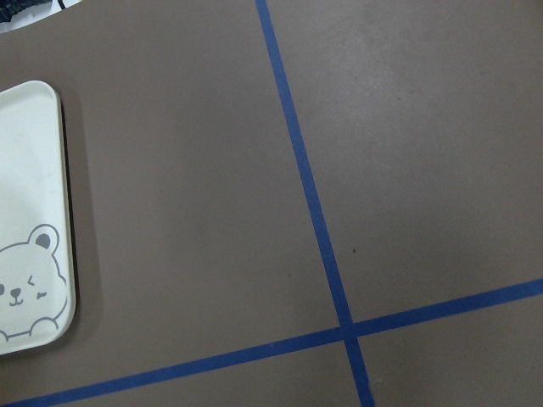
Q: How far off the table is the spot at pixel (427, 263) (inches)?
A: approx. 0.0 inches
